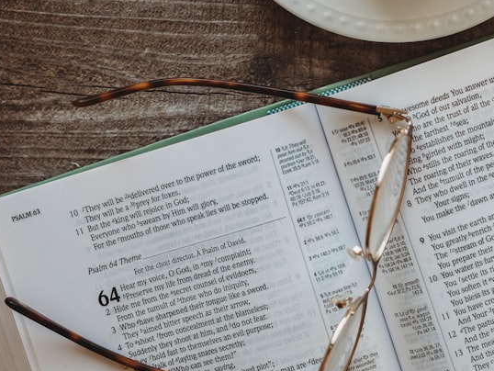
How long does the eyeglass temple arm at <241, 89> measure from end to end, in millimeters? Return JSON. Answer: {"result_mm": 136}
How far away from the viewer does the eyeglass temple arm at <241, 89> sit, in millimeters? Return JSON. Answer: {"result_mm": 435}
